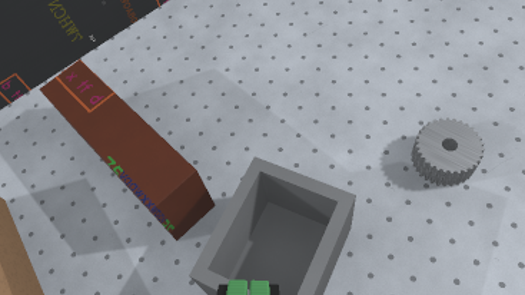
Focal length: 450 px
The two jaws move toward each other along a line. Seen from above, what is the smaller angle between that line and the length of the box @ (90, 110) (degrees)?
Roughly 46°.
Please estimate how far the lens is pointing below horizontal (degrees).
Roughly 59°.
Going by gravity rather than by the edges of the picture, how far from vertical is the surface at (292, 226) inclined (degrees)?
Roughly 90°.
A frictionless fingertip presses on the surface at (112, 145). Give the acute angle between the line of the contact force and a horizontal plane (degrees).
Roughly 90°.
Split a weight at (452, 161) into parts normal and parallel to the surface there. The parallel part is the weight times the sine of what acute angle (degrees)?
Roughly 0°.
